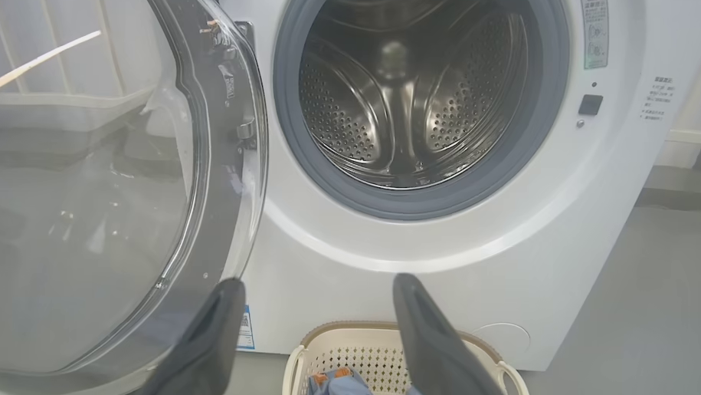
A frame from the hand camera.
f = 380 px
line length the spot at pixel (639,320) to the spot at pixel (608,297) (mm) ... 75
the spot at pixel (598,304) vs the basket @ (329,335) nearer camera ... basket @ (329,335)
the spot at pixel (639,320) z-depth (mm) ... 802
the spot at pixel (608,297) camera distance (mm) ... 865
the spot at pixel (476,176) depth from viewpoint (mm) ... 498
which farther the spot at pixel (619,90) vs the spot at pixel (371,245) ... spot at pixel (371,245)
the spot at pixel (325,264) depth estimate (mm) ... 535
